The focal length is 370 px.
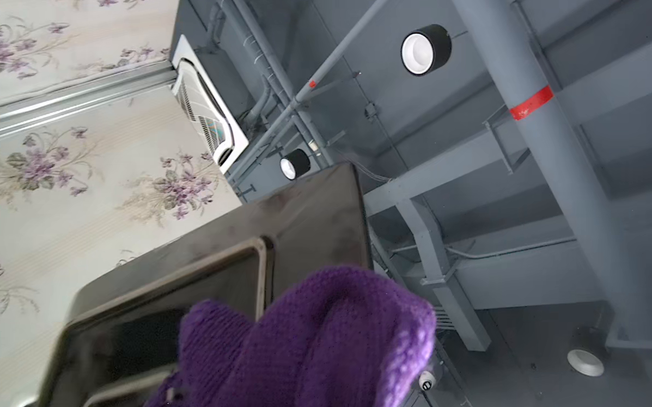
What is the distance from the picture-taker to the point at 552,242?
6.429 feet

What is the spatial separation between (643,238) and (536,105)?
0.839 meters

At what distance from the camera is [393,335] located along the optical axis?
79mm

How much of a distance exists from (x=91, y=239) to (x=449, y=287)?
2.314 meters

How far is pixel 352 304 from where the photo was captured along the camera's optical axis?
0.086 metres

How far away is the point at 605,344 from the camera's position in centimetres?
160.9

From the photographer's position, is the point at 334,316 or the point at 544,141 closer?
the point at 334,316

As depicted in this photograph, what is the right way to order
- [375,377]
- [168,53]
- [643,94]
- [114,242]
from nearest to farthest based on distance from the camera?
[375,377] < [114,242] < [168,53] < [643,94]

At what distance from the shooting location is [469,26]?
1.435 metres

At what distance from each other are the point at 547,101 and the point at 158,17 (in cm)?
138.1

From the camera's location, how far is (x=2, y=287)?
23.43 inches

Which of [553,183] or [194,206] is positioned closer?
[194,206]

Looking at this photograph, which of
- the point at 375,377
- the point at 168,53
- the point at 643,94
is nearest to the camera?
the point at 375,377

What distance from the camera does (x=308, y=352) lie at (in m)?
0.082

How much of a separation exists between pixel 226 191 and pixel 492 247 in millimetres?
2123

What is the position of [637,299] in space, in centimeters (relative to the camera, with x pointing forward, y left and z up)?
(143.7, -133.4, -38.6)

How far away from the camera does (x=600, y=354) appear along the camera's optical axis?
1.617 m

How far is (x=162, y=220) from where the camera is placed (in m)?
0.727

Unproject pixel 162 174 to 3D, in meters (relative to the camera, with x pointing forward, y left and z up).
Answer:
(0.745, 0.312, 0.051)

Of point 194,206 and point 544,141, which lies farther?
point 544,141

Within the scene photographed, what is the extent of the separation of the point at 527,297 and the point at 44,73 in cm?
246.7

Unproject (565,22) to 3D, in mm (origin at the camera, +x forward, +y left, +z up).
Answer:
(1912, -1326, 938)

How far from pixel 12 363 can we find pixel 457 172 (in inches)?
79.29
